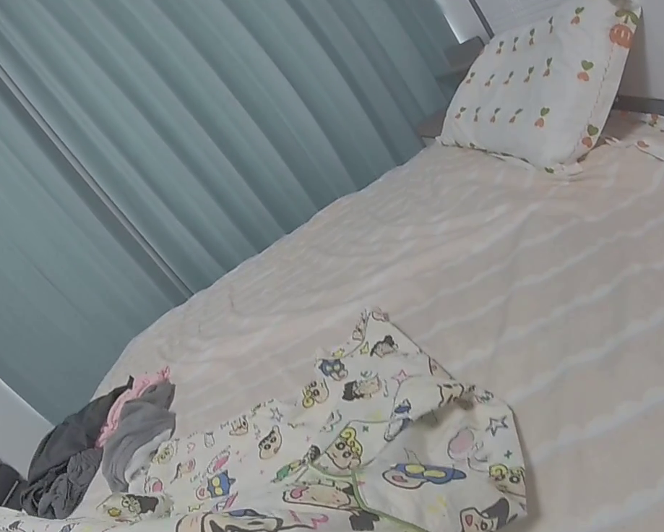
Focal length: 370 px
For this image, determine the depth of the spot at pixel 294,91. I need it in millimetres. about 1556 mm
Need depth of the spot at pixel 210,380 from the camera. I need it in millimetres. about 767 mm
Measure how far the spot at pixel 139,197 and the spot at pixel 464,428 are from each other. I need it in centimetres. about 172.8 cm
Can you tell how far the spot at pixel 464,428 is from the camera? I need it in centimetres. about 33.1 cm
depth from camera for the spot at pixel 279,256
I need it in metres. about 1.281 m
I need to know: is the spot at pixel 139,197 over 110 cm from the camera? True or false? true
